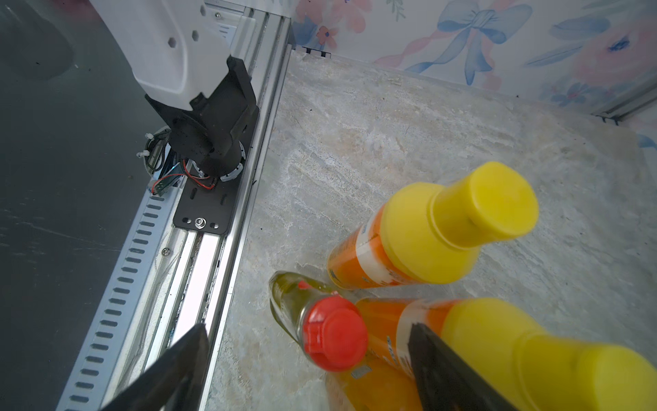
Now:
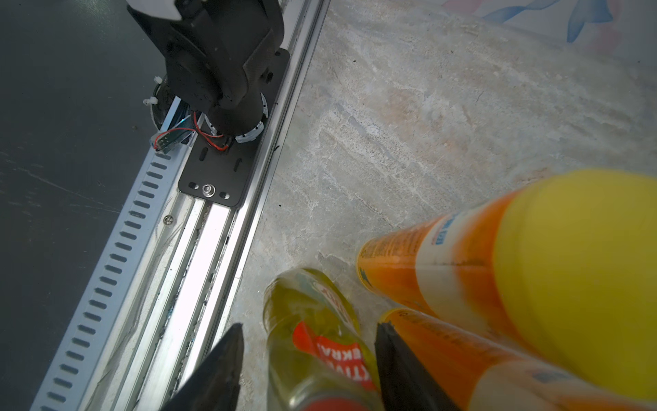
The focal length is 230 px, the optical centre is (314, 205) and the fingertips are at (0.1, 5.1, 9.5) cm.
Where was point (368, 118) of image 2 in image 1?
[325, 153]
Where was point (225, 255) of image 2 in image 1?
[218, 276]
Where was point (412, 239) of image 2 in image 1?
[356, 236]
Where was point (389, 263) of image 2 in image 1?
[348, 259]
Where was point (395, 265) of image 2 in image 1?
[350, 258]
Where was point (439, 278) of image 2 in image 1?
[369, 256]
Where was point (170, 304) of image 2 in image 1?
[171, 326]
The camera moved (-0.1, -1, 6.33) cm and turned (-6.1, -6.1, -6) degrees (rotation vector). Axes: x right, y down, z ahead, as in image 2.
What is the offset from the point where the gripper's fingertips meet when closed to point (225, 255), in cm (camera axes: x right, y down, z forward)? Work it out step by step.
Same point in image 1: (218, 276)
Lens distortion: small
Without the rotation = (218, 276) rotated by (6.1, 6.1, 6) degrees = (242, 239)
Shift in x = 242 - 225 = 17 px
Pixels from centre = 242 - 314 = -72 px
Depth = (focal length × move right - pixels from centre × move ahead) / shift = (230 × (-0.1) - (-72) × 6.33) / 17 = (-23 - (-455.76)) / 17 = 432.76 / 17 = 25.5 cm
Right of the camera ≈ -9.8 cm
Down from the camera ≈ 5.1 cm
Offset = (right, down, depth) - fingertips = (-9.8, 5.1, 25.5) - (0.1, 5.1, 9.5) = (-9.9, 0.0, 16.0) cm
Between the fingers? no
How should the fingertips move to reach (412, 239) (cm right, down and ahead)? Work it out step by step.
Same point in image 1: (356, 236)
Lens distortion: small
Without the rotation = (356, 236) rotated by (6.1, 6.1, 6) degrees = (379, 217)
Shift in x = 379 - 412 = -33 px
Pixels from centre = 379 - 314 = 65 px
Depth = (focal length × move right - pixels from centre × move ahead) / shift = (230 × (-0.1) - 65 × 6.33) / (-33) = (-23 - 411.45) / (-33) = -434.45 / (-33) = 13.2 cm
Right of the camera ≈ 5.6 cm
Down from the camera ≈ 1.8 cm
Offset = (right, down, depth) - fingertips = (5.6, 1.8, 13.2) - (0.1, 5.1, 9.5) = (5.5, -3.3, 3.7) cm
Between the fingers? no
